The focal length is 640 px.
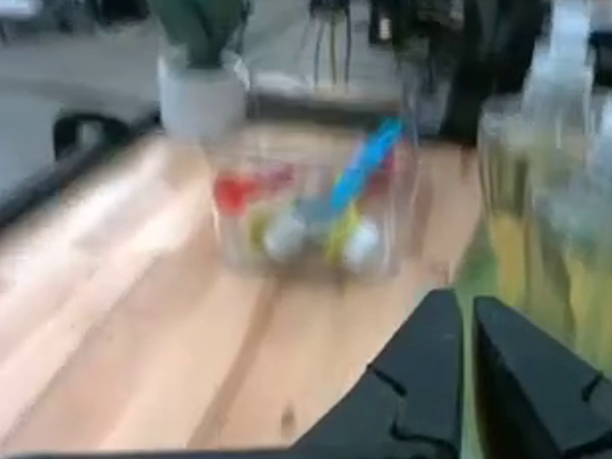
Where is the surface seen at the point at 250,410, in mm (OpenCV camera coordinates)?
(-30, 104, 382)

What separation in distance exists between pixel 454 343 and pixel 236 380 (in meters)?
0.335

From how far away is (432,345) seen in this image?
81 mm

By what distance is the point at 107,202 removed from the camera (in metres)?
0.587

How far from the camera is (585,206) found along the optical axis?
207mm

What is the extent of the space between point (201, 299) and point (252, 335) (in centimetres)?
5.5

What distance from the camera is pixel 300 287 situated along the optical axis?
0.481 metres

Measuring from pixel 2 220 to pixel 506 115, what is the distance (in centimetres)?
42.9

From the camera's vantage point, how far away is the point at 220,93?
2.405 ft

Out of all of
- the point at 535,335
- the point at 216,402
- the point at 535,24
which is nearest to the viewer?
the point at 535,335

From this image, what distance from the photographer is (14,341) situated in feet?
1.441

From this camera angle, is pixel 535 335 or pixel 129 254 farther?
pixel 129 254

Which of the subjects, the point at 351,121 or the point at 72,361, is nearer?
the point at 72,361

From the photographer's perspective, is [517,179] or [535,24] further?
[535,24]

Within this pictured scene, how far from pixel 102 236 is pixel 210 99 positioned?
0.246 metres

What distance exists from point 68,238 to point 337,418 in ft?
1.668

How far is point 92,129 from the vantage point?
73.3 cm

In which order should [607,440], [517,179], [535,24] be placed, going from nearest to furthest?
[607,440]
[517,179]
[535,24]

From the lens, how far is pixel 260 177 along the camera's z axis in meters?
0.514

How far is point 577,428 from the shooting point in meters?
0.060

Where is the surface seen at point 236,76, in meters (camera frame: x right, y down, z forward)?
(-0.076, -0.175, 0.749)

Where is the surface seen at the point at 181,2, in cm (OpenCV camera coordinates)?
(-13.2, -24.5, 71.6)

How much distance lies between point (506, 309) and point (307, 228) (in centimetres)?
42.2
